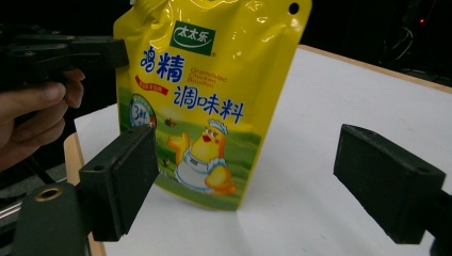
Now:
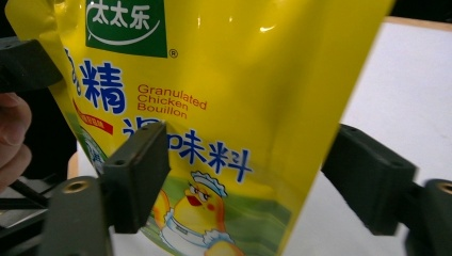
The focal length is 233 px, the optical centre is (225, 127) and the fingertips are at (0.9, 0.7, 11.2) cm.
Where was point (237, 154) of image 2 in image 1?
[237, 106]
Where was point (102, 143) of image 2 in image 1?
[155, 102]
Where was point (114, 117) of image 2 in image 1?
[171, 85]
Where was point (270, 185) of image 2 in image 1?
[251, 123]
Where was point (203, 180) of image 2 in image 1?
[214, 125]
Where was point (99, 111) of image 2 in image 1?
[162, 81]
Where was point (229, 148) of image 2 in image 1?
[234, 103]
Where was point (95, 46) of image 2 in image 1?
[175, 46]
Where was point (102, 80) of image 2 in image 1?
[172, 63]
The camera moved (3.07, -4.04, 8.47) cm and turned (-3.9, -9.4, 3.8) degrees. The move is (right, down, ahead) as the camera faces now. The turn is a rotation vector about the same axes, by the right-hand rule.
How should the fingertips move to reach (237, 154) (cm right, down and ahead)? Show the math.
In image 1: (237, 106)
Lens distortion: small
Corrected for the turn = (237, 106) rotated by (3.9, 9.4, -3.8) degrees = (274, 87)
Parallax in y = 87 - 154 = -67 px
Pixels from centre = 87 - 127 = -40 px
Depth = (focal length * move down - pixels from centre * move ahead) / parallax = (233 * (-4.04) - (-40) * 8.47) / (-67) = (-941.32 - (-338.8)) / (-67) = -602.52 / (-67) = 9.0 cm
Right of the camera = (x - centre x) * depth / focal length = (237 - 225) * 9.0 / 233 = 0.5 cm
Down from the camera = (y - centre y) * depth / focal length = (154 - 127) * 9.0 / 233 = 1.0 cm
Offset = (right, down, depth) - fingertips = (0.5, 1.0, 9.0) - (0.9, 0.7, 11.2) = (-0.4, 0.3, -2.2) cm
Is that point where the fingertips would close? yes
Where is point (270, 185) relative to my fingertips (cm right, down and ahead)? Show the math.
In image 1: (251, 123)
Lens distortion: small
Corrected for the turn = (251, 123) rotated by (3.9, 9.4, -3.8) degrees = (290, 104)
Parallax in y = 104 - 185 = -81 px
Pixels from centre = 104 - 127 = -23 px
Depth = (focal length * move down - pixels from centre * move ahead) / parallax = (233 * (-4.04) - (-23) * 8.47) / (-81) = (-941.32 - (-194.81)) / (-81) = -746.51 / (-81) = 9.2 cm
Right of the camera = (x - centre x) * depth / focal length = (270 - 225) * 9.2 / 233 = 1.8 cm
Down from the camera = (y - centre y) * depth / focal length = (185 - 127) * 9.2 / 233 = 2.3 cm
Offset = (right, down, depth) - fingertips = (1.8, 2.3, 9.2) - (0.9, 0.7, 11.2) = (0.9, 1.6, -2.0) cm
Is that point where the fingertips would close? yes
